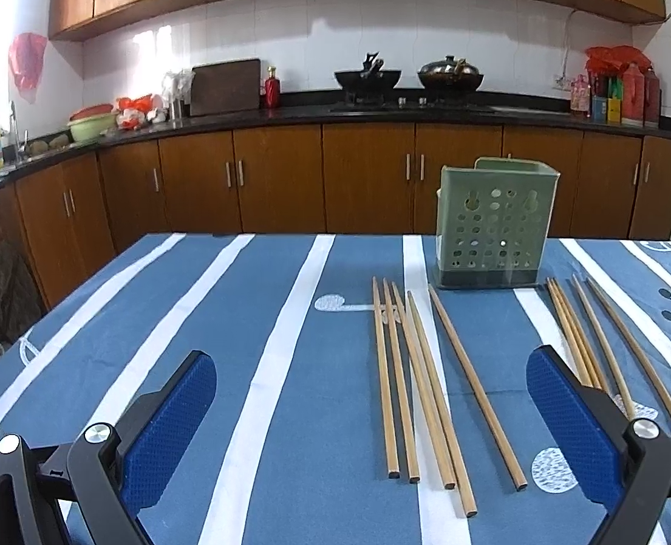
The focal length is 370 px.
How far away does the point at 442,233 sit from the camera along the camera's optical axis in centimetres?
39.4

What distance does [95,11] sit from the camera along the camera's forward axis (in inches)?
53.11

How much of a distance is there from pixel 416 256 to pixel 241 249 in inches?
10.01

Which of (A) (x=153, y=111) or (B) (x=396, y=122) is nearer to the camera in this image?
(B) (x=396, y=122)

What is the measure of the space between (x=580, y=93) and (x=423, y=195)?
122.0 centimetres

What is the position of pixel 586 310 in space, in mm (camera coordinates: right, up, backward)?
(275, -48, -347)

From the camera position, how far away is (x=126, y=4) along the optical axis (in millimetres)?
1342

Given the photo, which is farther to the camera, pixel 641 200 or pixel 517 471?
pixel 641 200

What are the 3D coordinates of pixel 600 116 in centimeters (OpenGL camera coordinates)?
(146.5, 85.1, -157.4)

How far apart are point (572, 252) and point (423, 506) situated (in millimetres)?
457

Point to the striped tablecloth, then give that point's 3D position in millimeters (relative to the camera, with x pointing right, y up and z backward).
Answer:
(252, 457), at (-59, -126, -230)

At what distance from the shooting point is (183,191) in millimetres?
1567

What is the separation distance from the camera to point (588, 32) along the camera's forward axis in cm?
150.7

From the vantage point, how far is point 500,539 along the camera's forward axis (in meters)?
0.159

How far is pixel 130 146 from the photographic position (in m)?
1.484

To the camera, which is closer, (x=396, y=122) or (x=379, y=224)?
(x=396, y=122)

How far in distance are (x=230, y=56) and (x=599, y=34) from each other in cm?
221.7

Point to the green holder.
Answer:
[495, 226]

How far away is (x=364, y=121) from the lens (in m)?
1.389
